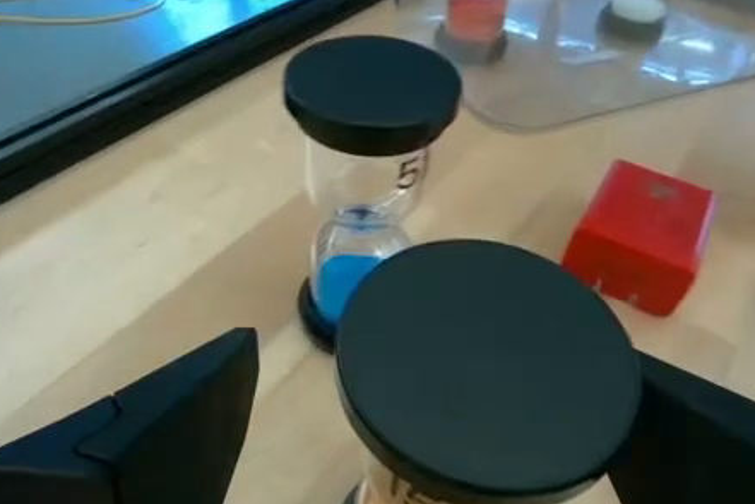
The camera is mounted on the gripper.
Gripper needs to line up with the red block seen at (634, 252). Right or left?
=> right
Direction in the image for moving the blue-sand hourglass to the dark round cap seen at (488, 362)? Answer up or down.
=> down
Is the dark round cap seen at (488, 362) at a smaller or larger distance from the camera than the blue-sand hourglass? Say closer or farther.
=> closer
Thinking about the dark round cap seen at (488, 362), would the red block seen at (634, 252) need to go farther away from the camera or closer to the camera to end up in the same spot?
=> closer
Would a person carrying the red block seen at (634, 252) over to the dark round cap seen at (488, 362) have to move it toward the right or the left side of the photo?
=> left
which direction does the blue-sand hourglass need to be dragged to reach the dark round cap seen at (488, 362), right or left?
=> right
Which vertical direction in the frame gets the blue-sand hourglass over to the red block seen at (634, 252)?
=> down
